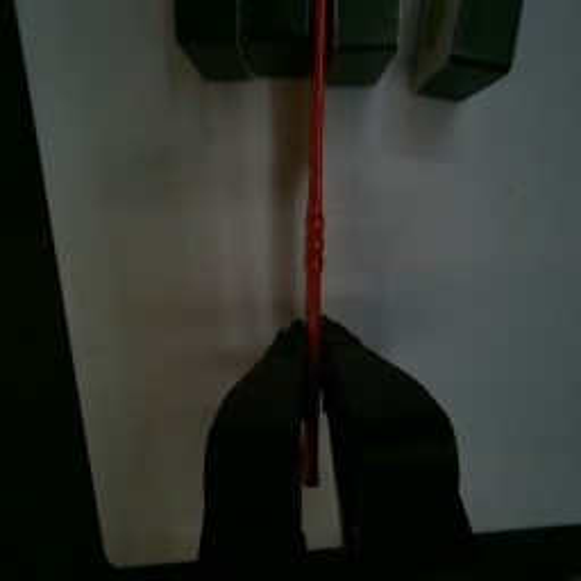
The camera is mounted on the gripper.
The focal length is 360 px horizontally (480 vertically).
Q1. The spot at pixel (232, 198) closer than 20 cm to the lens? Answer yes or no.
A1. Yes.

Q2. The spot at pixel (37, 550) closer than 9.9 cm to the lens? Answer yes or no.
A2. No.

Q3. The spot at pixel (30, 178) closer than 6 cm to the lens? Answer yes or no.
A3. No.

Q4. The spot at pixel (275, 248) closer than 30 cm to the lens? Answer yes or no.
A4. Yes.

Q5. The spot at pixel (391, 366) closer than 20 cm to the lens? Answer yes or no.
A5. Yes.

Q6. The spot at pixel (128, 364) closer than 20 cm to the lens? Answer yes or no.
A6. Yes.

